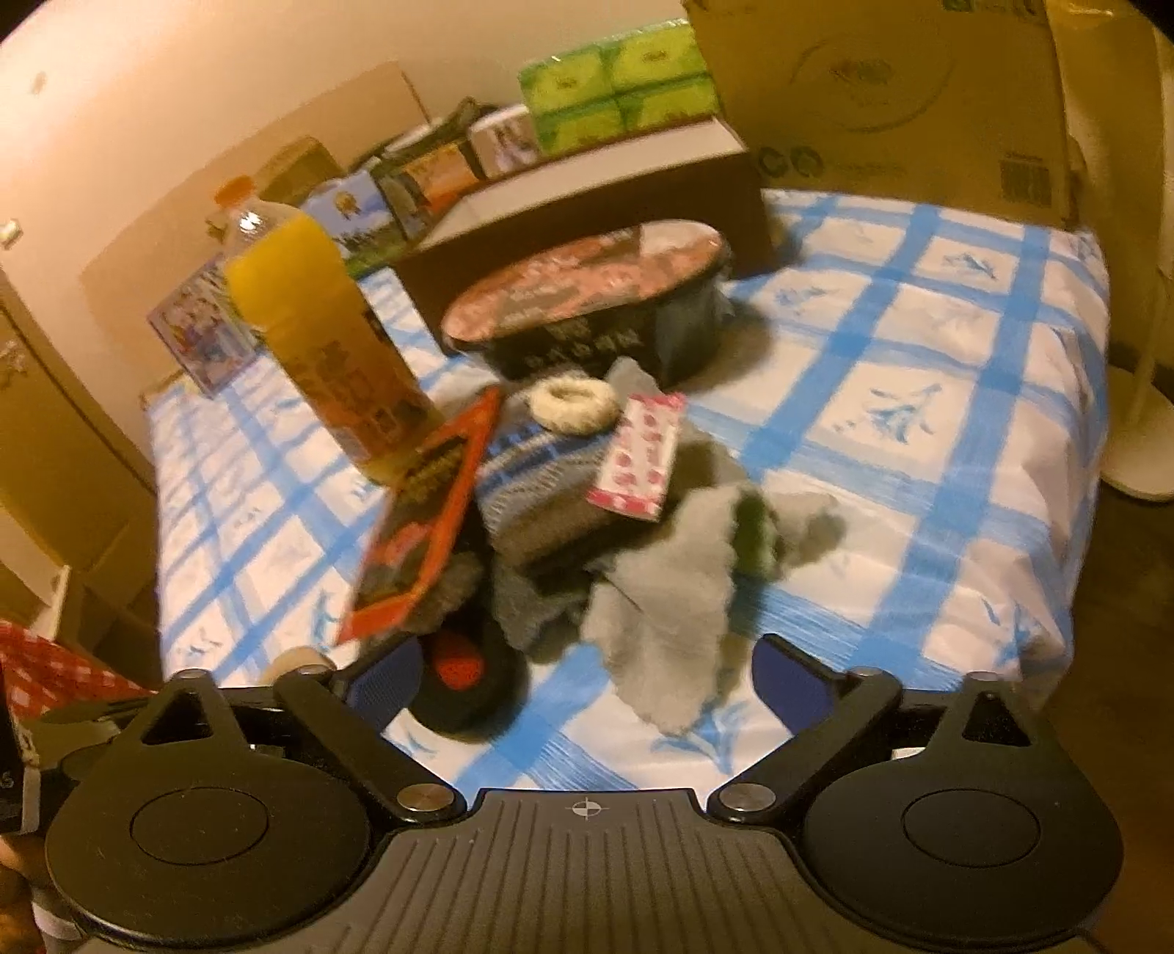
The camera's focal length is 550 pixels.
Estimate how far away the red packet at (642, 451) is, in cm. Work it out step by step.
True span ~ 3.2 cm
Opposite edges: (611, 442), (674, 460)
Span in pixels = sqrt((674 - 611)**2 + (460 - 442)**2) = 66 px
Distance = focal length * true span / span in pixels = 550 * 3.2 / 66 = 26.7 cm
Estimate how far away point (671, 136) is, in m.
0.543
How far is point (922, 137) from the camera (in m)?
0.376
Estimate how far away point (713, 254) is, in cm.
31.9
